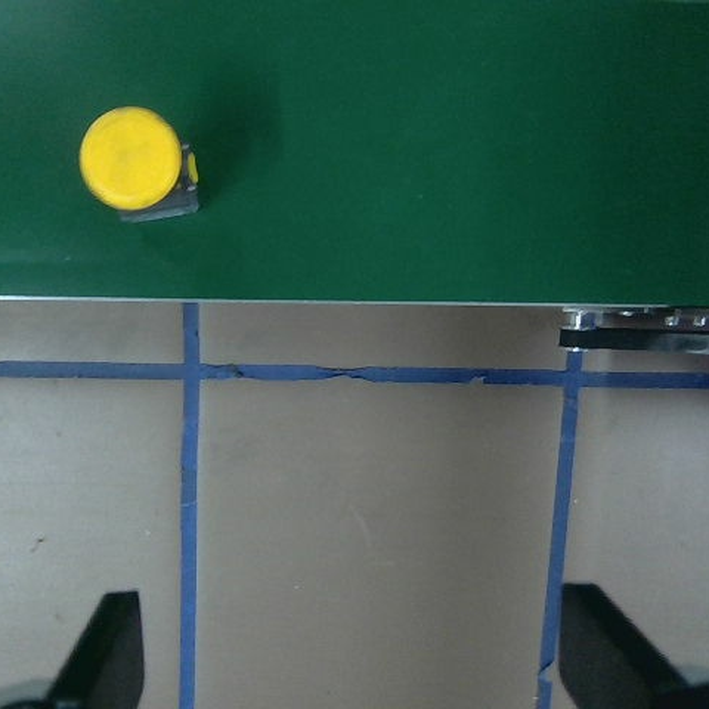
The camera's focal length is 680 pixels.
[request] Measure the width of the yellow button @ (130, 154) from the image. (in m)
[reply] 0.040
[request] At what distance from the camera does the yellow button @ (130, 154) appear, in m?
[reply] 0.272
